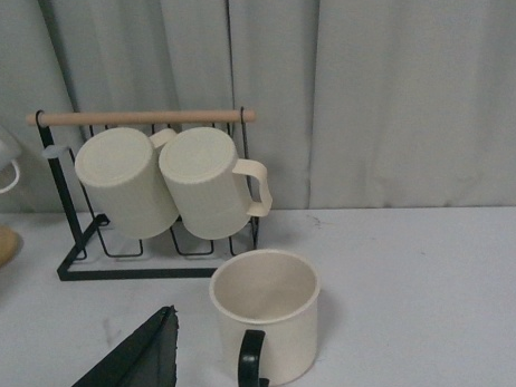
To close the gap between the wooden bar and the cup by moving only the cup, which way should the arm slide it in the image, left or right?
Answer: left
A box must be placed so both the cup and the wooden bar are to its right in the image. Which one should it sit just beside, the wooden bar or the cup?
Answer: the wooden bar
To crop the wooden bar out of the photo while keeping the cup, which edge should you trim from: top or bottom?
Answer: top
